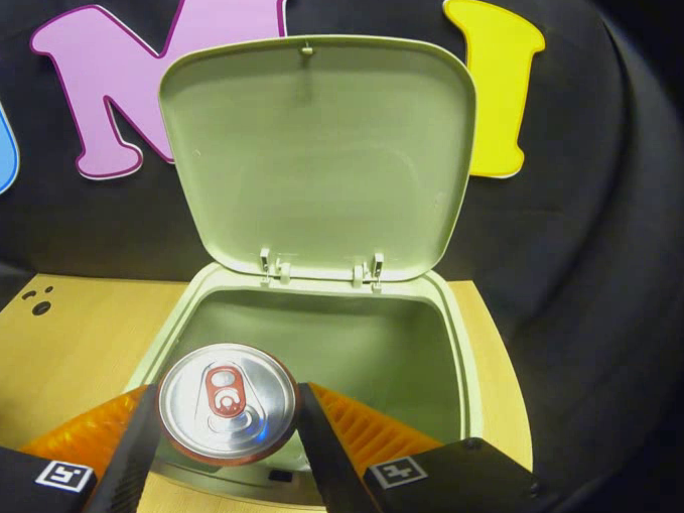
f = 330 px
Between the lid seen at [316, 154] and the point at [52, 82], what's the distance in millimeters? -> About 384mm, straight-line.
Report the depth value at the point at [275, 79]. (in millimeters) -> I'd estimate 153mm.
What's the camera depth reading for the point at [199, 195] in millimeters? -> Approximately 204mm.
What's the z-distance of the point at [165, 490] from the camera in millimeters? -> Roughly 249mm from the viewpoint.
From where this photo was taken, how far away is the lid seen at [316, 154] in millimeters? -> The lid seen at [316, 154] sits about 187mm away.
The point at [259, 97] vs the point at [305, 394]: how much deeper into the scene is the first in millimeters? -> 25mm, approximately.
